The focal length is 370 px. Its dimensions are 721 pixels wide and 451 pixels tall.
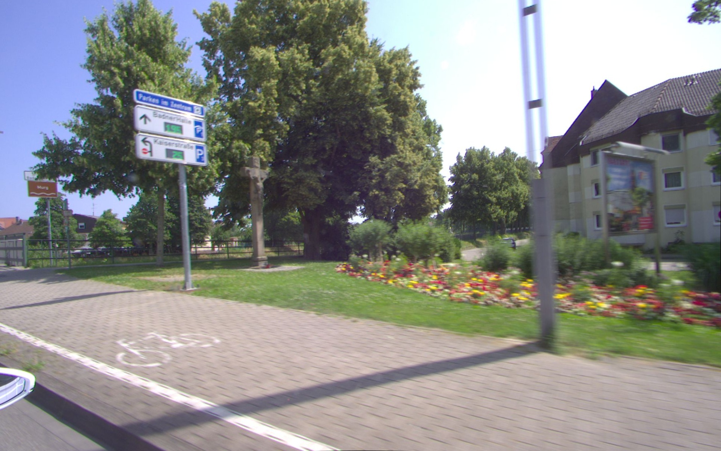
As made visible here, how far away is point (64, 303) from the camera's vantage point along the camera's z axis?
273 inches

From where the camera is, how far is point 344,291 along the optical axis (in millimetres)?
7559

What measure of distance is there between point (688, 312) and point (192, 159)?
9339mm

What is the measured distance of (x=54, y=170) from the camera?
12.0m

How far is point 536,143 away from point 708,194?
103 feet

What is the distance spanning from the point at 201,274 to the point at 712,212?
32.9 metres

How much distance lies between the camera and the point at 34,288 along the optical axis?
8.53 meters

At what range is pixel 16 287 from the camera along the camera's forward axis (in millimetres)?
8864

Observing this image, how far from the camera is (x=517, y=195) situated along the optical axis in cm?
6099

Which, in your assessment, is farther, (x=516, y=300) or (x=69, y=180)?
(x=69, y=180)

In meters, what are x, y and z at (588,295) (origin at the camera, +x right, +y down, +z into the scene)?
(3.64, 0.97, 5.90)

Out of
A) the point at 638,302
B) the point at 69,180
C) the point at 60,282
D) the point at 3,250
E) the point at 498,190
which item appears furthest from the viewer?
the point at 498,190

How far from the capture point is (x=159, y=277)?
9.85m

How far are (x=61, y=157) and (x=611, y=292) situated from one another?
15794 millimetres

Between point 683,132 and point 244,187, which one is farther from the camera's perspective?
point 683,132

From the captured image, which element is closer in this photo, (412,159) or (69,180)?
(69,180)

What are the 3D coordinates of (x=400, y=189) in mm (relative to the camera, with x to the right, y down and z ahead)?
(2315, -2368, 21314)

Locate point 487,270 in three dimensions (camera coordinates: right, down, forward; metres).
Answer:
(3.66, 1.07, 10.67)

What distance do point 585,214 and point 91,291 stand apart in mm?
38571

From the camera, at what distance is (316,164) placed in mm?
17824

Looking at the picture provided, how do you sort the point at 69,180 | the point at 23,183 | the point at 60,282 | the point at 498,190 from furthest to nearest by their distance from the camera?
the point at 498,190
the point at 23,183
the point at 69,180
the point at 60,282

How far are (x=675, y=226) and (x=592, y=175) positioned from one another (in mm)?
7296

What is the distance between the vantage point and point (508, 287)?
6.68m
